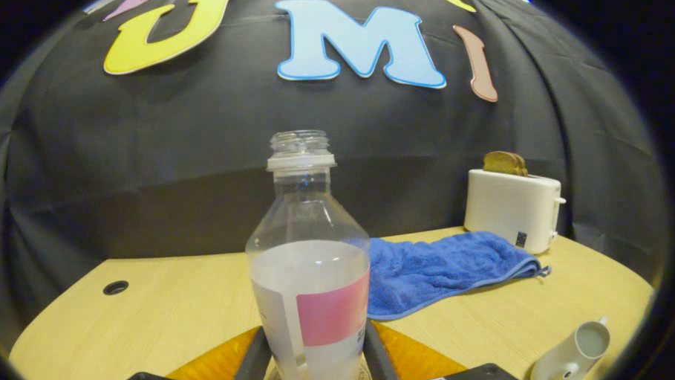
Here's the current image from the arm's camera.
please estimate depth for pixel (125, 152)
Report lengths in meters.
0.337 metres.
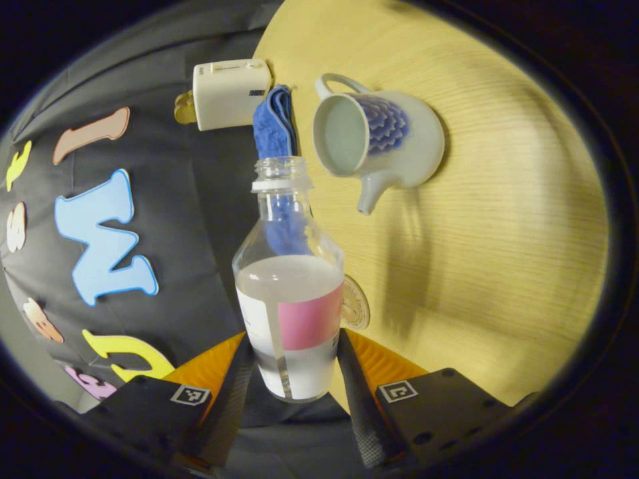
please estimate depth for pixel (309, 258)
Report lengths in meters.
0.096 metres.
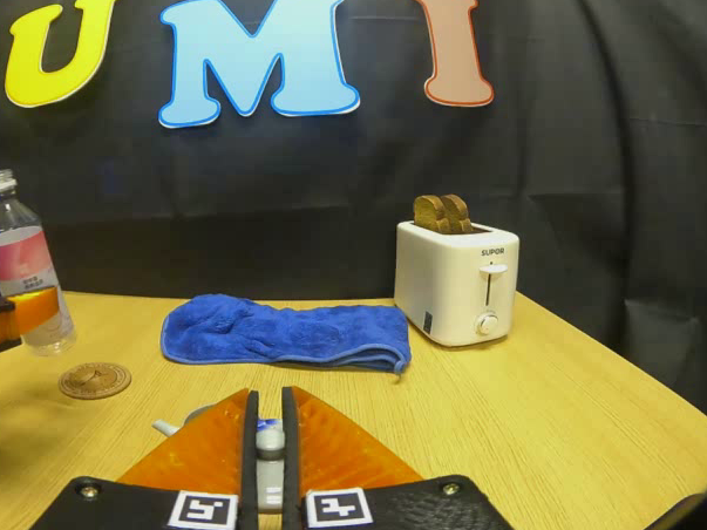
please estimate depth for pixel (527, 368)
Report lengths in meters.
0.406 metres.
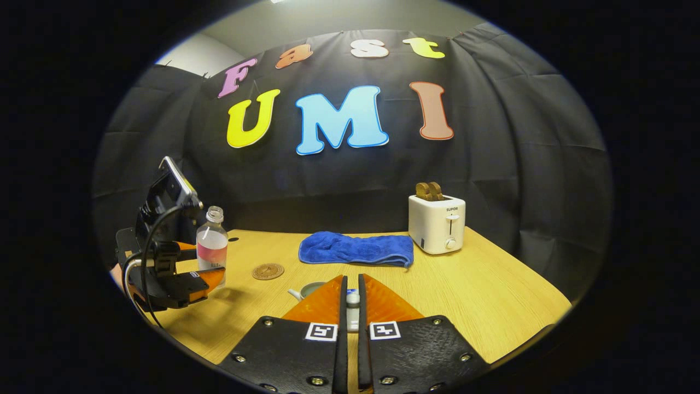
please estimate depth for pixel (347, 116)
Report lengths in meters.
0.595 metres.
